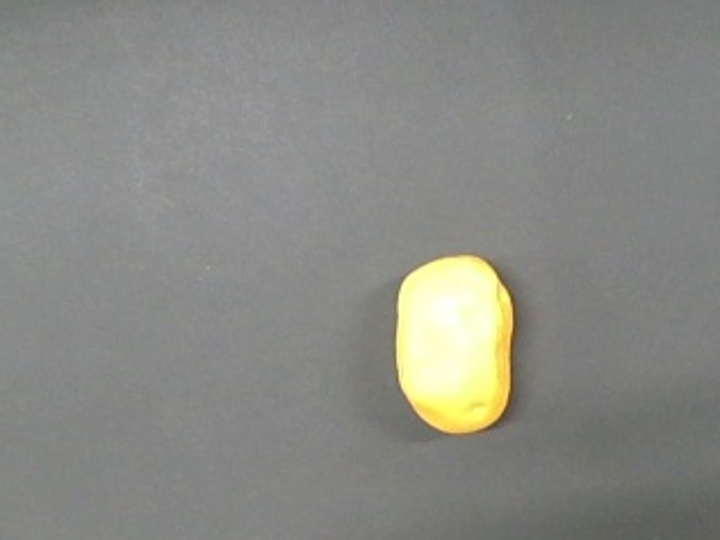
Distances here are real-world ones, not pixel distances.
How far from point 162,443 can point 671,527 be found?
0.292 metres

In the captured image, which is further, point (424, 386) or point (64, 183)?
point (64, 183)

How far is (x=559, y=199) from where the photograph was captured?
484mm

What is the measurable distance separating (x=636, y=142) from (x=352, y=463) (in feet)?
0.777

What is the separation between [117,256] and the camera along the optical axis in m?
0.501

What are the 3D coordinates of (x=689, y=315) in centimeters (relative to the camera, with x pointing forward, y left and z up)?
(47.9, -18.1, -2.5)

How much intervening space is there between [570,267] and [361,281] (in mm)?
116

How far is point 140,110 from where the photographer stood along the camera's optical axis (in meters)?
0.498

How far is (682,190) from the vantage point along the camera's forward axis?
0.478 metres

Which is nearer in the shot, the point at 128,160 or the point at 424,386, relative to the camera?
the point at 424,386

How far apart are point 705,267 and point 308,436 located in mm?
239

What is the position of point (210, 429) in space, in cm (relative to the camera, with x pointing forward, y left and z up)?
(50.0, 8.5, -9.1)

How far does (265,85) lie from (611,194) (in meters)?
0.198

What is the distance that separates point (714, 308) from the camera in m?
0.478

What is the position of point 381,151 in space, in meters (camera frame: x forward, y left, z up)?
(0.490, -0.012, 0.064)

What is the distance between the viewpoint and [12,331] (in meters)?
0.506

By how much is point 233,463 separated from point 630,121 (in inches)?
11.42

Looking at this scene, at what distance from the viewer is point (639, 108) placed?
479 millimetres

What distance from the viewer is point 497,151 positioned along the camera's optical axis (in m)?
0.485

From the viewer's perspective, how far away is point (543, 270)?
19.12 inches
